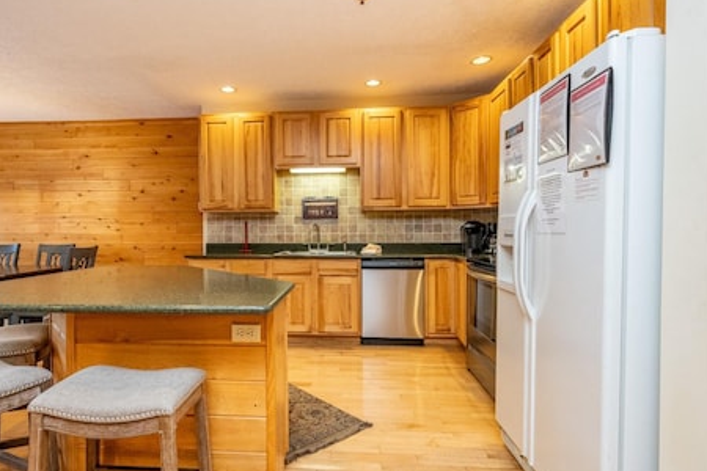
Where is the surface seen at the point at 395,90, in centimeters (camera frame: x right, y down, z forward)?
(38, -144, 414)

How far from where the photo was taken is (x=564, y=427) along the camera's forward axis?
156cm

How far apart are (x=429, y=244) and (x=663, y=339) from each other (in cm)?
331

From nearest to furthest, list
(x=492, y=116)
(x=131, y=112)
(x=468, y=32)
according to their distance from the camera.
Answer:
(x=468, y=32), (x=492, y=116), (x=131, y=112)

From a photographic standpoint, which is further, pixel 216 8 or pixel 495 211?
pixel 495 211

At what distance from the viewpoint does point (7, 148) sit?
4.86 m

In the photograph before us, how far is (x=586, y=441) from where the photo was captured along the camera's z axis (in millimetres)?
1425

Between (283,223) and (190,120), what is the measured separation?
71.2 inches

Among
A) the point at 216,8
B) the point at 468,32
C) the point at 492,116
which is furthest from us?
the point at 492,116

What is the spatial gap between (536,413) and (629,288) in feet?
2.39

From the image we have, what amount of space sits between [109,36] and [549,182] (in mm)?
2948

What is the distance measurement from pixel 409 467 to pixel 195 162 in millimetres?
4190

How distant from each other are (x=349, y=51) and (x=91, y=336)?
8.67ft

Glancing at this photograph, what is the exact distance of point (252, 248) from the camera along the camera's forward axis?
4587mm

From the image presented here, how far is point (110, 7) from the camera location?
2368 millimetres

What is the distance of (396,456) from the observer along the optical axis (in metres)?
2.07

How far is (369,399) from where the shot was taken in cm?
273

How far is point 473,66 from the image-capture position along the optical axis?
3.61 metres

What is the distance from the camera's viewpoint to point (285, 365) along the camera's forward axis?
1.87 metres

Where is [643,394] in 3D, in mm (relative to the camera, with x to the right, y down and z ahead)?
(866, 484, 1336)

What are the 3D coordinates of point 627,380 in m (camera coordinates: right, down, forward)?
(0.82, 0.44, 1.33)

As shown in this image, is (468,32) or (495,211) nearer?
(468,32)

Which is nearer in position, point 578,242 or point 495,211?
point 578,242
